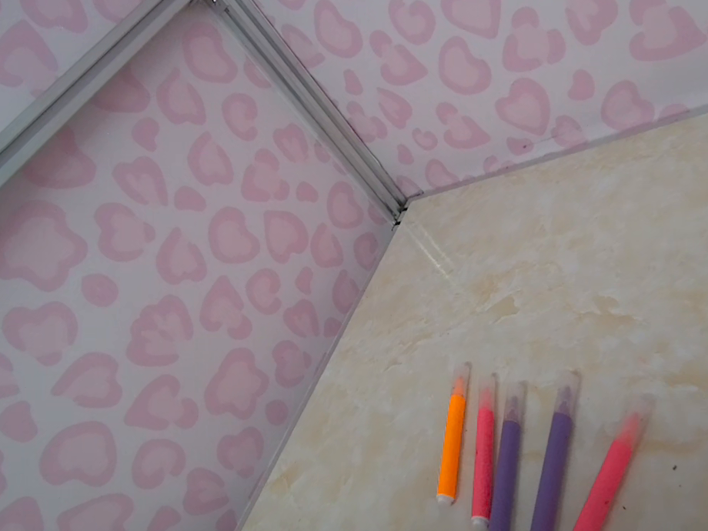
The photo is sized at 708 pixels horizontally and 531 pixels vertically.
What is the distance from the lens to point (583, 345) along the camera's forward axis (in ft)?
1.385

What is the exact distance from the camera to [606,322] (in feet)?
1.377

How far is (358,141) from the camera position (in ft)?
2.799

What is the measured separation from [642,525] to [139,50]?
0.677m

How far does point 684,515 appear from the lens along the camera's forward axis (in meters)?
0.283

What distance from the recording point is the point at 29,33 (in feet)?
2.089

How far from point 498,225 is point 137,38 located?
46.1 centimetres

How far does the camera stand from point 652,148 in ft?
1.696

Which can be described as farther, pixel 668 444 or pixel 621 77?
pixel 621 77

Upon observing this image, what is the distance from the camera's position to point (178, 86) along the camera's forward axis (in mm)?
724

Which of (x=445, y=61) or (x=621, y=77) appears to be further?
(x=445, y=61)

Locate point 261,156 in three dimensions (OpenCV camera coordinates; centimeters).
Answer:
(-12.3, -13.9, 78.1)

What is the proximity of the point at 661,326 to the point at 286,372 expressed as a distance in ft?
1.722

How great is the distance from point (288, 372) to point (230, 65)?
405mm

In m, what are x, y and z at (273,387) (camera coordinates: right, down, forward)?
(-0.109, 0.166, 0.750)

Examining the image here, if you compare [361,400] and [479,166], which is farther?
[479,166]

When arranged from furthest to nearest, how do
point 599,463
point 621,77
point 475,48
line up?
1. point 475,48
2. point 621,77
3. point 599,463

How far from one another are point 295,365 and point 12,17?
1.581 feet

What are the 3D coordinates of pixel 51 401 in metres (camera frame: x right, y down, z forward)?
(-0.315, 0.140, 0.600)

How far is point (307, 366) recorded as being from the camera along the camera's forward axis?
0.785 meters

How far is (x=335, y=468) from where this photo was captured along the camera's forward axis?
1.806 feet

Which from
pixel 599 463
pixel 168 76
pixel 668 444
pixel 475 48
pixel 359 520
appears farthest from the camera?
pixel 168 76

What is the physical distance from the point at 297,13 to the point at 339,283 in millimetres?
355
